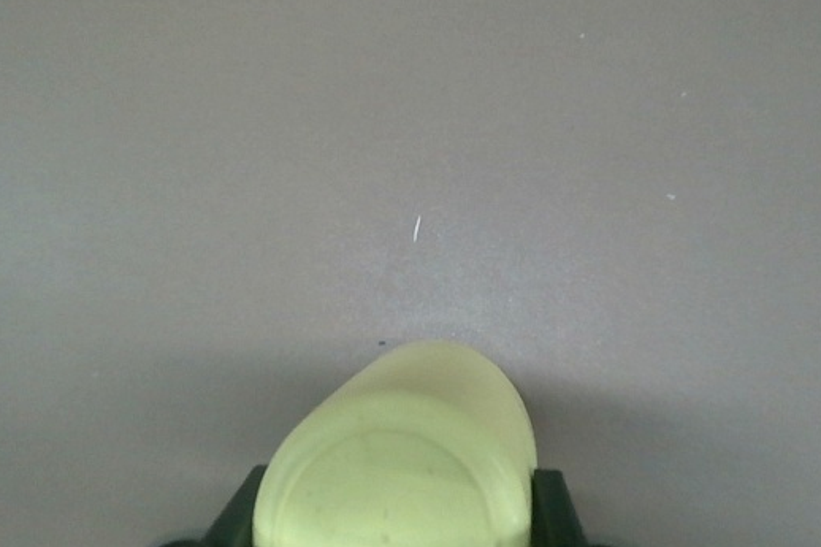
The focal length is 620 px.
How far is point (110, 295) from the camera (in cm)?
22.8
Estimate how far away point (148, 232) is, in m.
0.23
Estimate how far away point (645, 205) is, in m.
0.22
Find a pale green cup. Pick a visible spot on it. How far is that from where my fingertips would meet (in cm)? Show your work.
Where the fingertips would meet: at (412, 500), depth ≈ 16.4 cm
Pale green cup: at (393, 503), depth ≈ 12.1 cm
Ahead = object depth - fingertip depth = 12.1 - 16.4 = -4.3 cm
Right of the fingertips ≈ -0.1 cm
Down from the fingertips ≈ -1.5 cm
Straight-line distance = sqrt(ahead^2 + right^2 + down^2) = sqrt((-4.3)^2 + (-0.1)^2 + (-1.5)^2) = 4.6 cm
